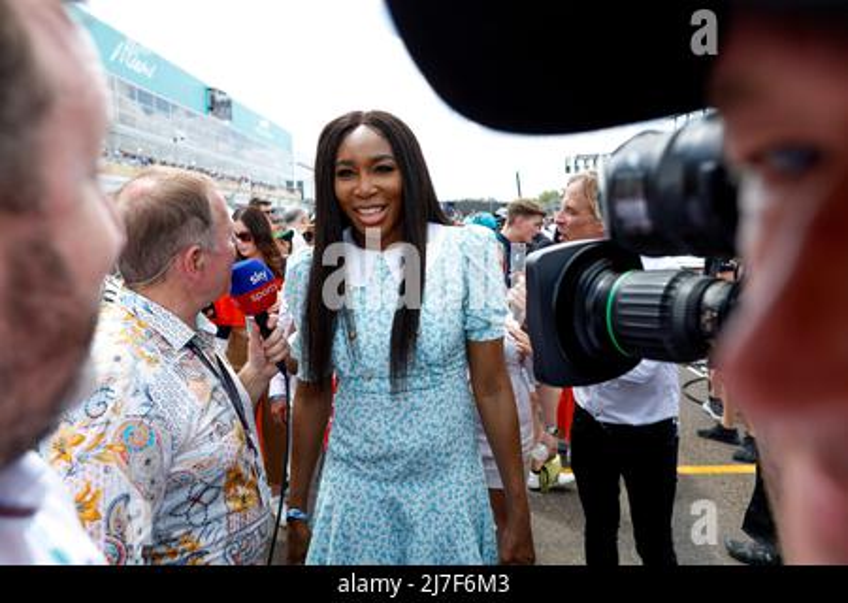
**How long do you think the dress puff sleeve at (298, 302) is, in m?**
0.23 m.

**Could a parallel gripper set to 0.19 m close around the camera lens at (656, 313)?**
yes

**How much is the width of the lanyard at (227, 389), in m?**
Around 0.02 m across.

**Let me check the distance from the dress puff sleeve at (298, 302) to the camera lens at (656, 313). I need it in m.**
They're about 0.86 m apart.

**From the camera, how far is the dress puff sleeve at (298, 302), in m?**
Its depth is about 1.63 m.

